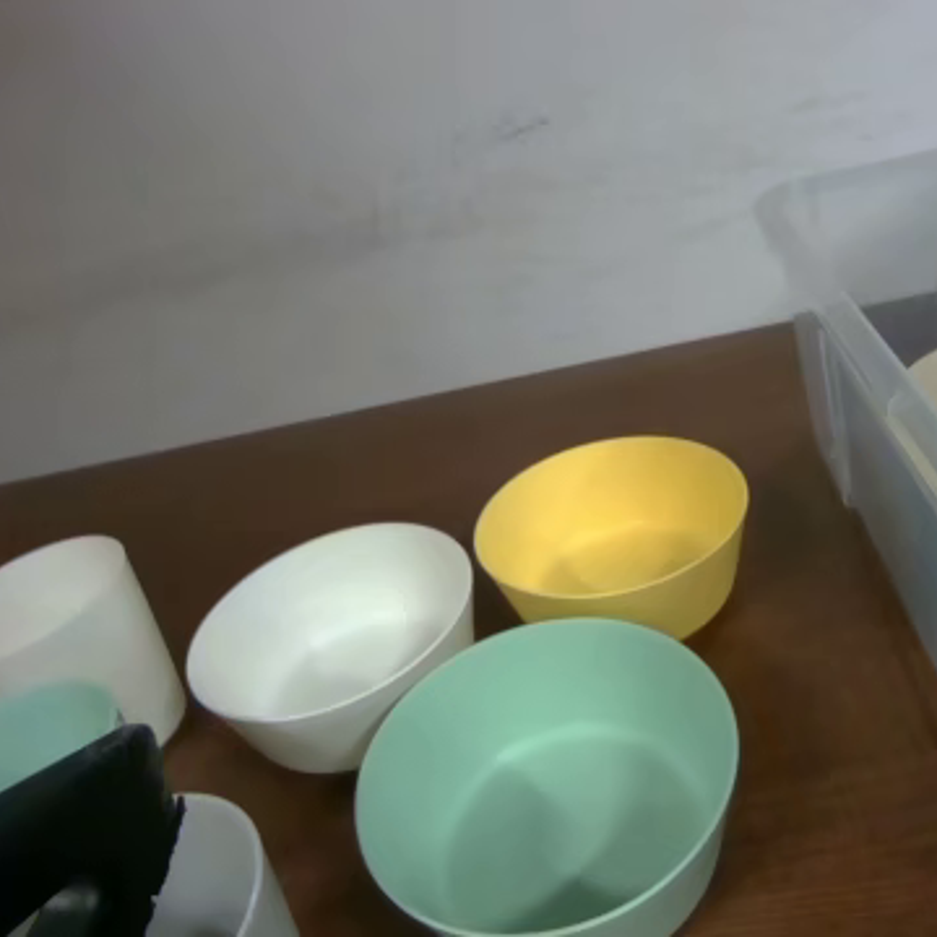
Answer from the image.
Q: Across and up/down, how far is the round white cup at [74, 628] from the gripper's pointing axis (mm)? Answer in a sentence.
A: You'd move 192 millimetres to the left and 121 millimetres down.
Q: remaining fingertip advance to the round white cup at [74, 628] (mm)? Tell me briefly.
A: Still 187 millimetres.
